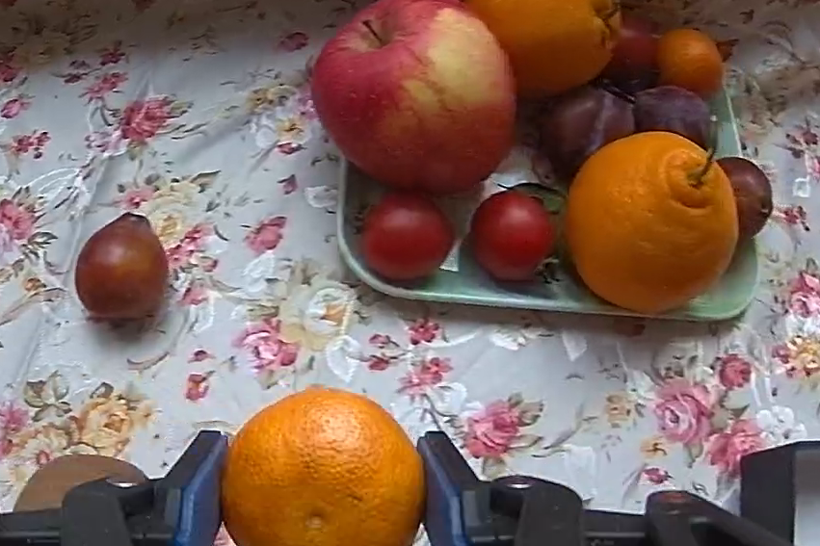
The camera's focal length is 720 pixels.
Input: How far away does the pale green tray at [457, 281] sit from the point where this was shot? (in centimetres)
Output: Depth: 28.5 centimetres.
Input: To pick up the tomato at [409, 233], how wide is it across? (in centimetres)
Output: Close to 3.5 centimetres.
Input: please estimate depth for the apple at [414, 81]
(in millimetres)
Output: Somewhere near 235 millimetres.
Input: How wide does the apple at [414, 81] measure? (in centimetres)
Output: Roughly 7.9 centimetres.
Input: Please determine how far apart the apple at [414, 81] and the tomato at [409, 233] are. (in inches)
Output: That's roughly 2.3 inches.
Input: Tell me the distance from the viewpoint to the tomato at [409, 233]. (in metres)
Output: 0.265 metres.
